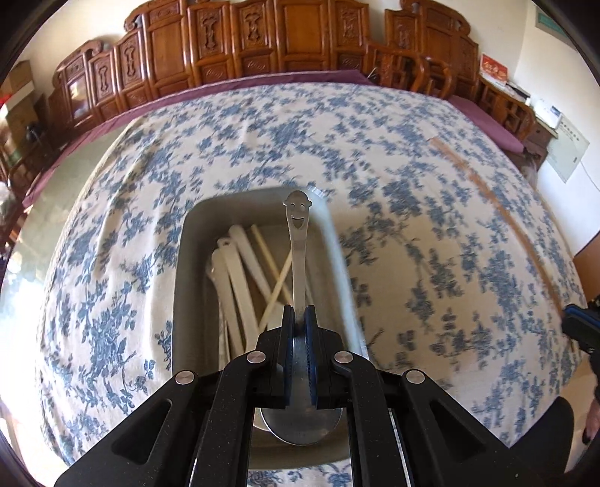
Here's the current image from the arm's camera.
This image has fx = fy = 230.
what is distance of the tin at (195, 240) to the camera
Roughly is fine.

The z-distance from the camera to the tin at (195, 240) is 7 in.

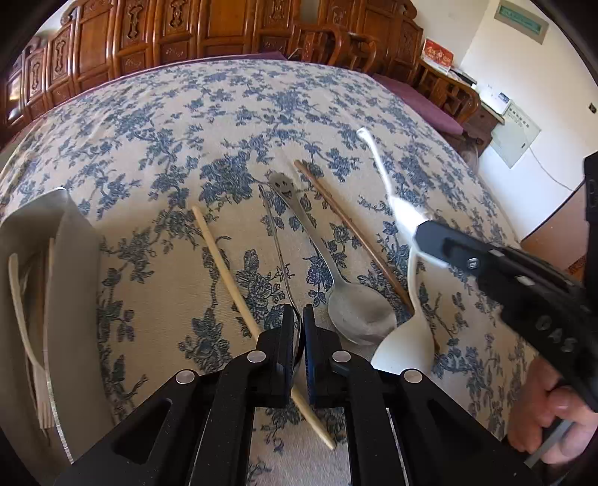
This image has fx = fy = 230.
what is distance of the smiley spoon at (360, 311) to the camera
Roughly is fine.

The z-distance from the camera to the smiley spoon at (360, 311) is 6 in.

